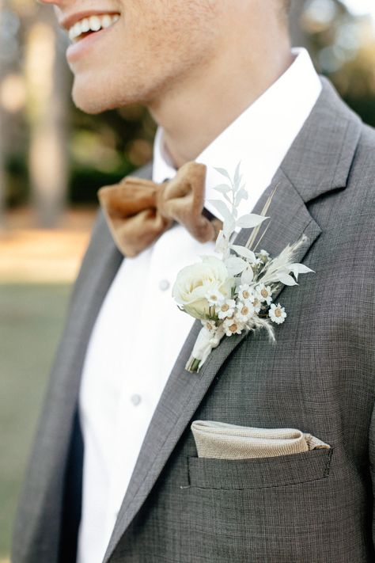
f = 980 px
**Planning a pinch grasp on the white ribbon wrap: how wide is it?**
I'd say 1.3 cm.

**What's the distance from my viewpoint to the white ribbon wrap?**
Close to 68.3 cm.

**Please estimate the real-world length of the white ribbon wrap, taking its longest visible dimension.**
It comes to about 3.9 cm.

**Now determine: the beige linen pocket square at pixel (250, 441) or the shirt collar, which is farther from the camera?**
The shirt collar is the farther one.

